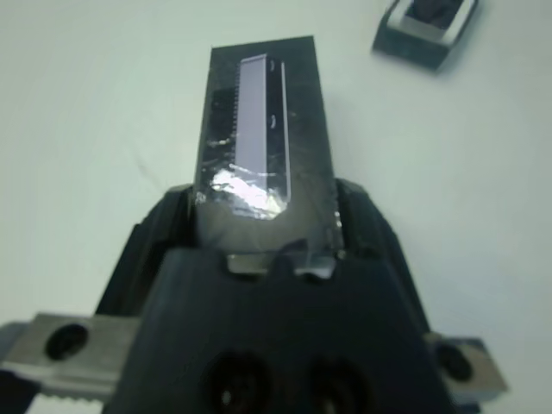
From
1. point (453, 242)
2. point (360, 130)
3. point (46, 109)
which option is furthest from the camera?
point (46, 109)

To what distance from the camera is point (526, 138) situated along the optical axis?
0.144 meters

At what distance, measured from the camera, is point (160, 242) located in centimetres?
7.6

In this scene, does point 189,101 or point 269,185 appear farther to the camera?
point 189,101

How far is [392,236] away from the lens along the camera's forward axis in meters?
0.079

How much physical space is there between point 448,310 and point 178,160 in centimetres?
16.6

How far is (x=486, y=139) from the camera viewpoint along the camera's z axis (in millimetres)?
147

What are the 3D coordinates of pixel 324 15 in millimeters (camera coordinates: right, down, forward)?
(50, -156, 204)

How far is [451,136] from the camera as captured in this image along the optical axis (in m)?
0.150

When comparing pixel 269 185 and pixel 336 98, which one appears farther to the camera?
pixel 336 98

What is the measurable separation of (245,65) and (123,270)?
0.104 meters

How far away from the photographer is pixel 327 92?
172mm

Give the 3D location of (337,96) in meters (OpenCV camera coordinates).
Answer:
(0.050, -0.075, 0.170)

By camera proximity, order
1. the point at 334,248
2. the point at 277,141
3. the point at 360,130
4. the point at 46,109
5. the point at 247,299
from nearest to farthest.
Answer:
the point at 247,299
the point at 334,248
the point at 277,141
the point at 360,130
the point at 46,109

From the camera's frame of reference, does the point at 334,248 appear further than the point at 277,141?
No

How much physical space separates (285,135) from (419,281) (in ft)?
0.310

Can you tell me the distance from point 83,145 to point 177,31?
0.411 feet

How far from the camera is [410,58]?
6.59 inches

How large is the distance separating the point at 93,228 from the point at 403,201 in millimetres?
178

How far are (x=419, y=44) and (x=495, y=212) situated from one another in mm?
111

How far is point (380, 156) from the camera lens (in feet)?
0.490

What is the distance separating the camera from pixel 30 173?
0.173m

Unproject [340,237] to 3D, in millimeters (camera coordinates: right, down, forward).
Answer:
(25, 9, 83)
